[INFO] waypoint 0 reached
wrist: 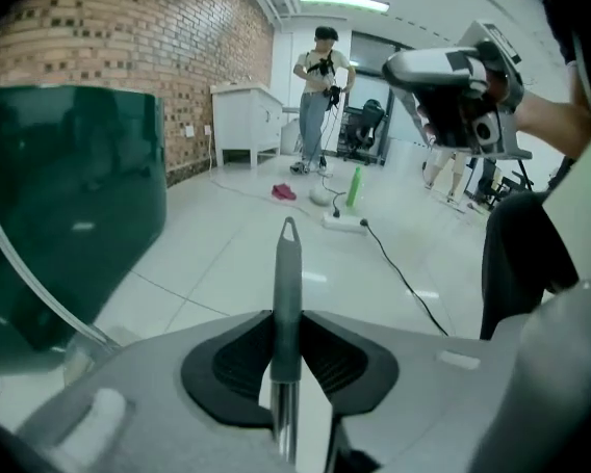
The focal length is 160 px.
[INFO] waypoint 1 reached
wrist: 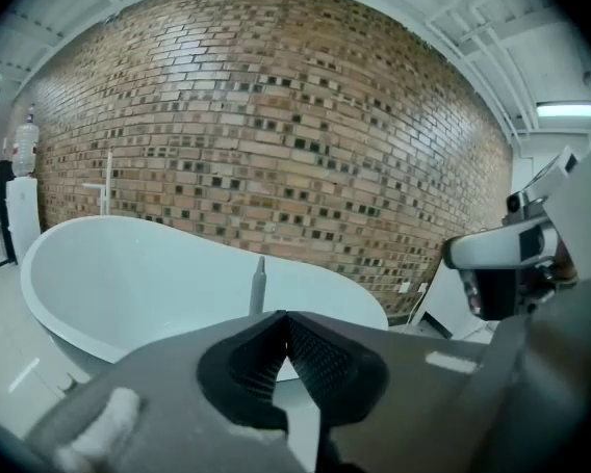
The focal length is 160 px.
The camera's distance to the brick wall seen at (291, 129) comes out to 26 inches.
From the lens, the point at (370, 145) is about 28 inches away.
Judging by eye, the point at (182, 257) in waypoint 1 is 25 inches from the camera.
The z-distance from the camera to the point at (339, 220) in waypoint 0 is 28 inches.
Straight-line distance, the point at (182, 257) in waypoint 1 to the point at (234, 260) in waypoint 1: 10 inches.
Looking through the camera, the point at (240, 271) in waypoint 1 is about 28 inches away.
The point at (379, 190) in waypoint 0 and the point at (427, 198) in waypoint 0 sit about 28 inches from each other.
